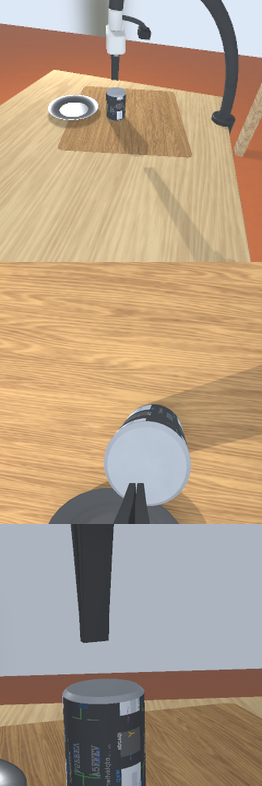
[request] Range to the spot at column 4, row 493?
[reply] From the look of it, the spot at column 4, row 493 is 0.347m from the camera.
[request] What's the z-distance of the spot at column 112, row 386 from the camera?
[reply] The spot at column 112, row 386 lies at roughly 0.311m from the camera.
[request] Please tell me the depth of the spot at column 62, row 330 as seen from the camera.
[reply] From the lens, the spot at column 62, row 330 is about 0.313m away.
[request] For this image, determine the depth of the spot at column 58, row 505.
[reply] The spot at column 58, row 505 appears at a camera distance of 0.337m.
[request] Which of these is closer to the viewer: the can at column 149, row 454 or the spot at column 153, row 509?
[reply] Between the can at column 149, row 454 and the spot at column 153, row 509, the one that comes first in depth is the can at column 149, row 454.
